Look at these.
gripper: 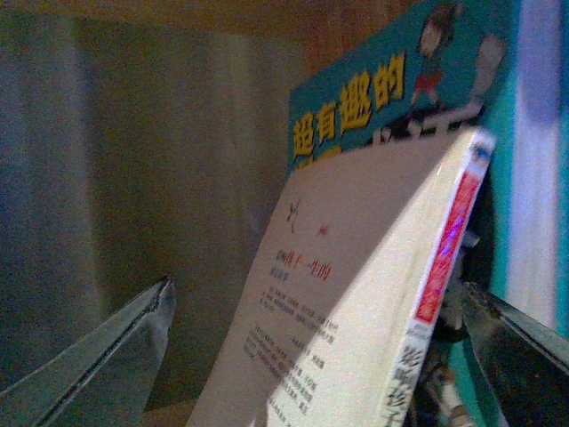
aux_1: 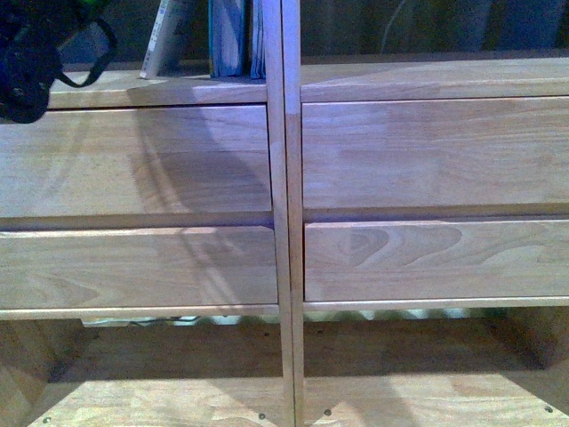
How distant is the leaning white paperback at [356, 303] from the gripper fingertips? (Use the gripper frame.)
0.03 meters
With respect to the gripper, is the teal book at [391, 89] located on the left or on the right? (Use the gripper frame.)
right
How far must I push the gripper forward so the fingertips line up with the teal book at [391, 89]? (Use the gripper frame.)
0.09 meters
